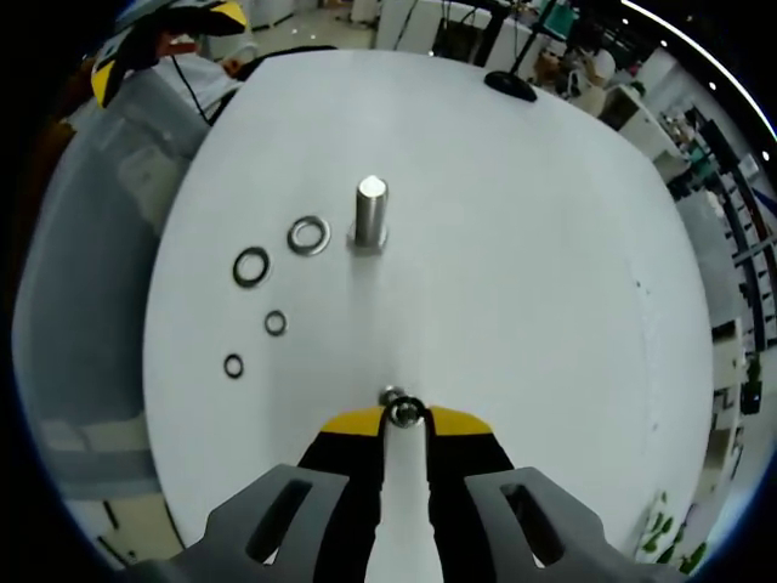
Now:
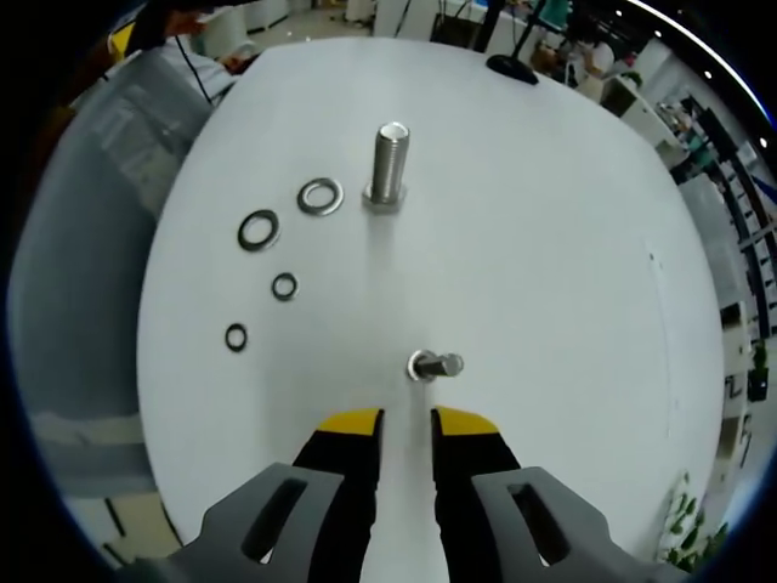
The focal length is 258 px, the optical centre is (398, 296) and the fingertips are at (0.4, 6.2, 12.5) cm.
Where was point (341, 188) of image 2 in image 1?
[328, 228]
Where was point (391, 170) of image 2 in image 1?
[372, 222]
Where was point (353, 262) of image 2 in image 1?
[338, 302]
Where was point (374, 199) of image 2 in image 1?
[358, 242]
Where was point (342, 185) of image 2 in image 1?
[329, 224]
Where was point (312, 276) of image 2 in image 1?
[302, 312]
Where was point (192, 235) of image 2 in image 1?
[191, 266]
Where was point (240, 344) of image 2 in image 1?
[238, 372]
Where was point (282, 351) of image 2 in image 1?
[274, 380]
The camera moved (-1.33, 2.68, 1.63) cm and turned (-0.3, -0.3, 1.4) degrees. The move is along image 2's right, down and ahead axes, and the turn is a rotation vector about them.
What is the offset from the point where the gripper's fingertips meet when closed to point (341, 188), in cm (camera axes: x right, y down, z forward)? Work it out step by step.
Same point in image 1: (328, 228)
Lens distortion: too large to triangulate
Depth: about 18.1 cm
Right of the camera: about -4.3 cm
Down from the camera: about -8.2 cm
From the fingertips = (right, down, depth) - fingertips = (-4.3, -8.2, 18.1) - (0.4, 6.2, 12.5) = (-4.7, -14.4, 5.6) cm
Is that point where the fingertips would close? no
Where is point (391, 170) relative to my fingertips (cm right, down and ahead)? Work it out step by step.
Same point in image 1: (372, 222)
Lens distortion: too large to triangulate
Depth: about 14.1 cm
Right of the camera: about -0.4 cm
Down from the camera: about -7.5 cm
From the fingertips = (right, down, depth) - fingertips = (-0.4, -7.5, 14.1) - (0.4, 6.2, 12.5) = (-0.8, -13.7, 1.6) cm
Is that point where the fingertips would close? no
